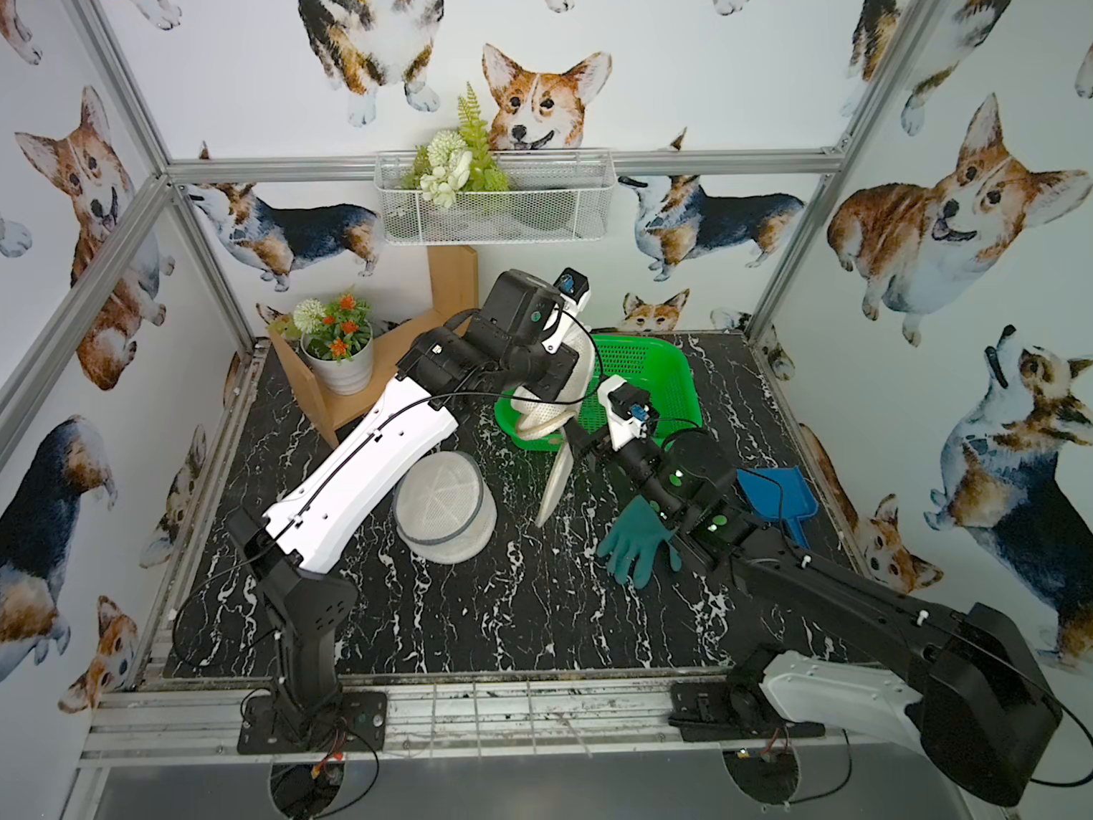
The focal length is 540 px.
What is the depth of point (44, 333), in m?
0.67
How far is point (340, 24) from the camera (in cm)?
79.5
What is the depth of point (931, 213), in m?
0.80
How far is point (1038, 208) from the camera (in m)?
0.65
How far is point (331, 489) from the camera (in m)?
0.46
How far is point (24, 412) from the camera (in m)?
0.61
